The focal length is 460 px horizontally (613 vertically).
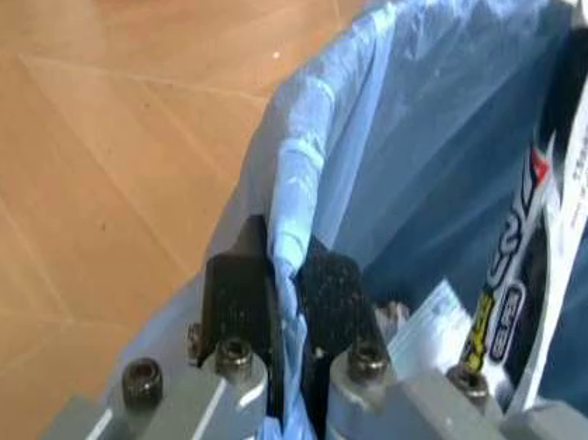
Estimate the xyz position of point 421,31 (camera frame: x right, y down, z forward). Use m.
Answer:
(0.040, -0.045, 0.152)

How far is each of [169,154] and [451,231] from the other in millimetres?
541

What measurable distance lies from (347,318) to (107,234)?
21.50 inches

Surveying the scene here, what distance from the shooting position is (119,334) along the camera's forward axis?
502mm

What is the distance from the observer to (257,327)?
0.293 ft

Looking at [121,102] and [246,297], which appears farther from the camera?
[121,102]

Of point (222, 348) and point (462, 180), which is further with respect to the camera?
point (462, 180)

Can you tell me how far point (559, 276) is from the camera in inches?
6.39

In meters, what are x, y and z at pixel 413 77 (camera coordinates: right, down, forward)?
(0.040, -0.037, 0.164)

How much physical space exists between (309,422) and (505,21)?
0.126m

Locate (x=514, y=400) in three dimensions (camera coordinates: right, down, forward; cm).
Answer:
(7.9, 4.9, 17.2)

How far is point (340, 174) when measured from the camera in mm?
169

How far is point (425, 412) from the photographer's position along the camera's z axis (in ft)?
0.230

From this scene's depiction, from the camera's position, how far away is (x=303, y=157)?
0.111 metres

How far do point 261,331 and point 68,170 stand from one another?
2.043ft

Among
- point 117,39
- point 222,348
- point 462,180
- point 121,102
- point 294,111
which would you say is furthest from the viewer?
point 117,39

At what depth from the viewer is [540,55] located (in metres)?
0.171

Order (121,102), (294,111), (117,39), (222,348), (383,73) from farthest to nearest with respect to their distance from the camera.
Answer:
(117,39) > (121,102) > (383,73) > (294,111) > (222,348)

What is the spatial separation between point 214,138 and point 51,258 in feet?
0.967

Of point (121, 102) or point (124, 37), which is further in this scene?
point (124, 37)

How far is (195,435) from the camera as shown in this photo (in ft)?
0.223

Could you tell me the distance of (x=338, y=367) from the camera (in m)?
0.084
